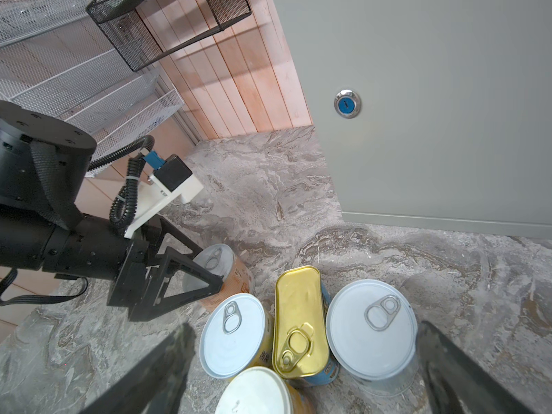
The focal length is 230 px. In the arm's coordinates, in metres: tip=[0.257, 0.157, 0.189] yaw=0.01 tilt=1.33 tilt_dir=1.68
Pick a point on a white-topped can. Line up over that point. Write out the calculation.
White-topped can: at (370, 318)
Where the gripper would land: (373, 412)
Gap right in the picture ~ 0.019 m
Gap up in the picture ~ 0.050 m
Picture right, in the arm's axes = (cos(yaw), sin(yaw)) = (cos(0.01), sin(0.01)) = (1.000, 0.010)
Picture up, in the arm's axes = (-sin(yaw), cos(yaw)) = (-0.010, 1.000)
Move = gap right * picture right + gap up * picture up = 0.019 * (1.000, 0.010) + 0.050 * (-0.010, 1.000) = (0.018, 0.050) m
New position = tip + move = (0.257, 0.157) + (0.018, 0.050) = (0.275, 0.207) m
Length of the move = sqrt(0.018**2 + 0.050**2) = 0.053 m
Lined up to begin with (within 0.02 m)? 0.053 >= 0.02, so no
